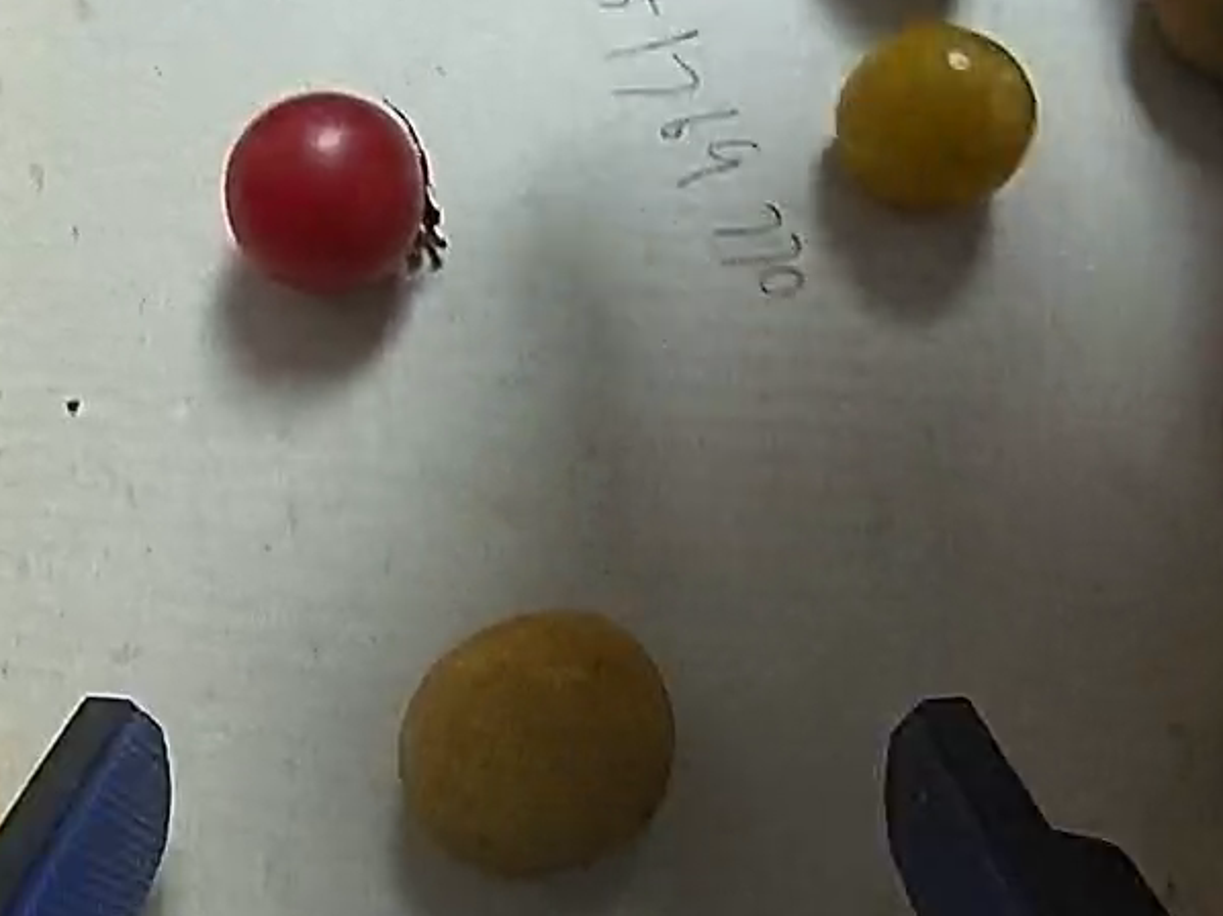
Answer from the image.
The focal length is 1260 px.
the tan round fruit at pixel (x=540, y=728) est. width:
1 in.
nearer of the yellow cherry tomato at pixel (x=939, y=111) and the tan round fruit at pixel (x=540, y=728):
The tan round fruit.
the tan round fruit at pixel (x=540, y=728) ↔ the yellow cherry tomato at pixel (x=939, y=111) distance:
3 in.
